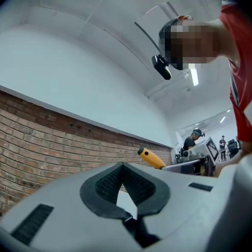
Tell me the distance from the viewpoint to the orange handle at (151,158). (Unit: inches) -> ~6.1 inches
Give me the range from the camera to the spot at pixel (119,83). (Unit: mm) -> ~1298 millimeters
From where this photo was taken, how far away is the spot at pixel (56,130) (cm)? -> ~51.2 centimeters
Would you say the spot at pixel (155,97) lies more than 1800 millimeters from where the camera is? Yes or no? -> yes
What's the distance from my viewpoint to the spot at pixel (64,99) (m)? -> ~0.525 meters
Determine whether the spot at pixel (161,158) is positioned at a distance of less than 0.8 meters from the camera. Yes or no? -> no
